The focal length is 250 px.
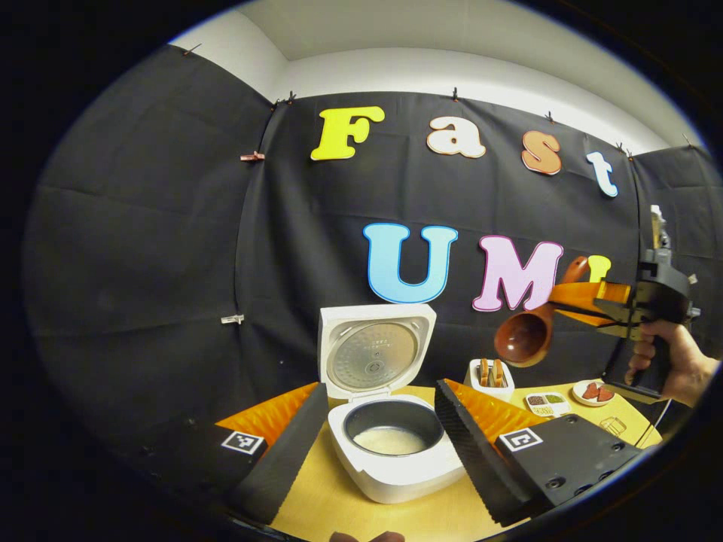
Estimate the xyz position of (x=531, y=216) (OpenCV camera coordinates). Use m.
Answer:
(0.639, -0.240, 0.729)

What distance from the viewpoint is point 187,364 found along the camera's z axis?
0.612m

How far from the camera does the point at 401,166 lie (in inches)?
31.69

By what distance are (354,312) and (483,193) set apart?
0.707 m

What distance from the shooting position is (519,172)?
0.729 meters

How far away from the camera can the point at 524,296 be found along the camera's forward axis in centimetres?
74.0

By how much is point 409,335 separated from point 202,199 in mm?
818

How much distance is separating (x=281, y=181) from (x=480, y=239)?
0.798m

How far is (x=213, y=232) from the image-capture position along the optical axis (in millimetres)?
749

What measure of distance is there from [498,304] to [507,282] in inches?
3.80

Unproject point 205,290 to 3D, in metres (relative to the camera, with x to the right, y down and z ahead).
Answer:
(-0.553, 0.074, 0.727)

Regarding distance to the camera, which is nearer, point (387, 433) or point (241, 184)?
point (387, 433)

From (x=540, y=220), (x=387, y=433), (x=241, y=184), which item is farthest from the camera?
(x=241, y=184)

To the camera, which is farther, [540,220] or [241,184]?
[241,184]

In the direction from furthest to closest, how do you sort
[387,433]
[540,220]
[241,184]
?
[241,184]
[540,220]
[387,433]

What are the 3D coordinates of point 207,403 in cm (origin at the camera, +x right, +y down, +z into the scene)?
(-59.7, 56.6, 64.6)

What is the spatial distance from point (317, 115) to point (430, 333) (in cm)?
106.5

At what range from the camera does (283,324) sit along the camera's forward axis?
87.8cm

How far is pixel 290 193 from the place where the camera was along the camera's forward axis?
0.866 metres

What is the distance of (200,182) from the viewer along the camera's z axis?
66.0 cm

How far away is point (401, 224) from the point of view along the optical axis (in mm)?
810

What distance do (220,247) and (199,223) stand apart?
0.448 feet
